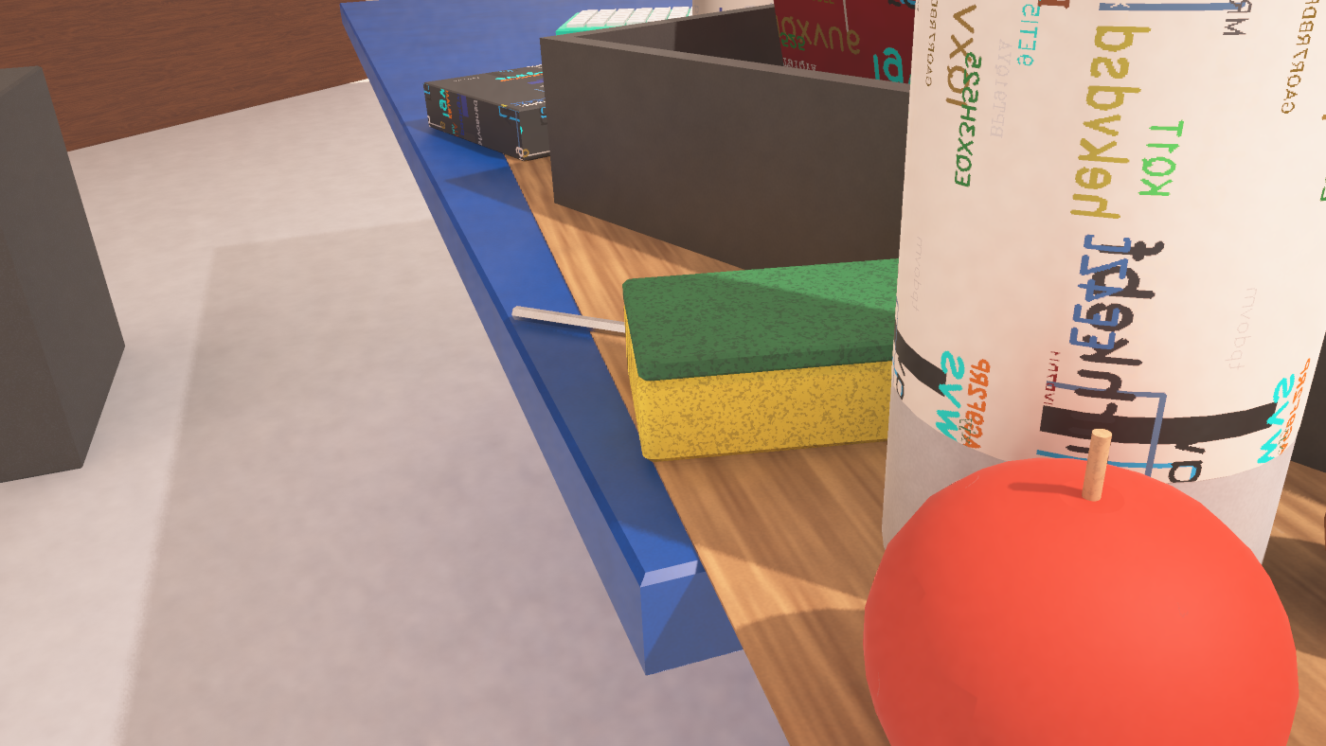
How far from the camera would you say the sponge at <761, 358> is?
0.250 meters
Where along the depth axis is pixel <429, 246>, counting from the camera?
2.412 meters
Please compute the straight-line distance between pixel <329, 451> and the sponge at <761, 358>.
1.406 meters
